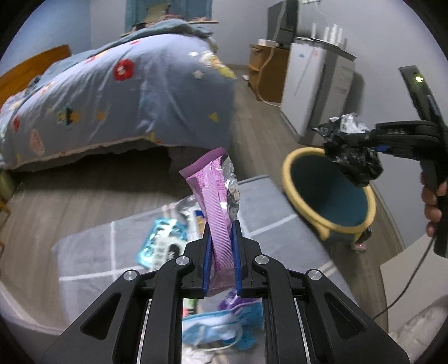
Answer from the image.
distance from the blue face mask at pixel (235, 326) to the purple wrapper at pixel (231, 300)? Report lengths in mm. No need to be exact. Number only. 48
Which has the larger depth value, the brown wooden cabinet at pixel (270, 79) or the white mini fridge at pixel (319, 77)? brown wooden cabinet
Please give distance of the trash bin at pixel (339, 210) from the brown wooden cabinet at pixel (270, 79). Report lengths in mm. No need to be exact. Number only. 1193
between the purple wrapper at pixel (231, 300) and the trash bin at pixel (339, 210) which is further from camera trash bin
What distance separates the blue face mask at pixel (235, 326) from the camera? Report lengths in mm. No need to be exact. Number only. 146
